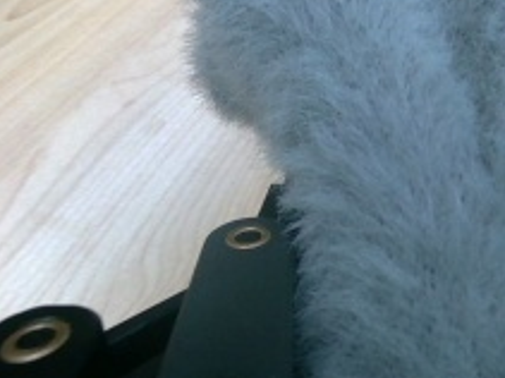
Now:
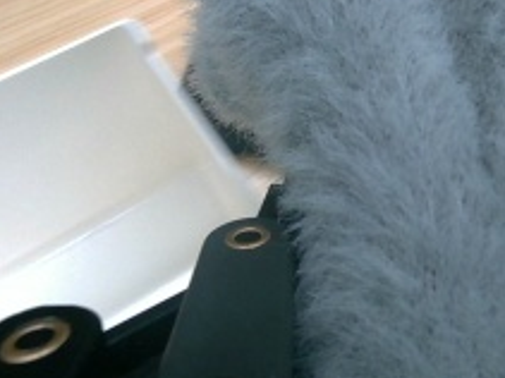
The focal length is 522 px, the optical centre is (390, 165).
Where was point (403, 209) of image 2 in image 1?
moved
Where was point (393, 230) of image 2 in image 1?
moved
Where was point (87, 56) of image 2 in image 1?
out of view
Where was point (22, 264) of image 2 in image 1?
out of view
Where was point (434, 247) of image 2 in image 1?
moved
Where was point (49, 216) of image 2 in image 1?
out of view
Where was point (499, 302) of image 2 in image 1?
moved
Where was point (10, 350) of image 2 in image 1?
on the gripper
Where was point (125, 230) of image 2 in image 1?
out of view
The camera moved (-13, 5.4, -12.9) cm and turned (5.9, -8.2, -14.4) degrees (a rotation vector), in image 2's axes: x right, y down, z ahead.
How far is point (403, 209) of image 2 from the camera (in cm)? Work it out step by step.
In image 1: it moved, so can't triangulate
Estimated depth ~ 7.2 cm
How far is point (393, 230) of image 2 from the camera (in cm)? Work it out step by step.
In image 1: it moved, so can't triangulate
Estimated depth ~ 7.2 cm
